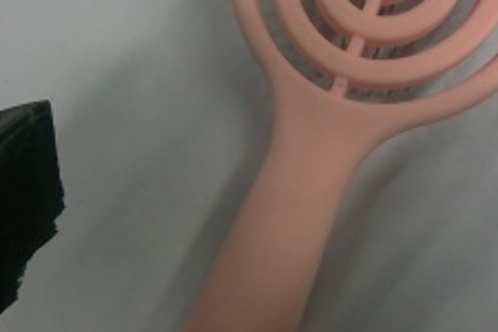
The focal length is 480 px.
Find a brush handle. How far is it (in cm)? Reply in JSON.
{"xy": [242, 324], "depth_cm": 10.7}
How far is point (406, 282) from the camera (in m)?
0.128
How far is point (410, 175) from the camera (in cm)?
13.1
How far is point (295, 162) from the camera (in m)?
0.113
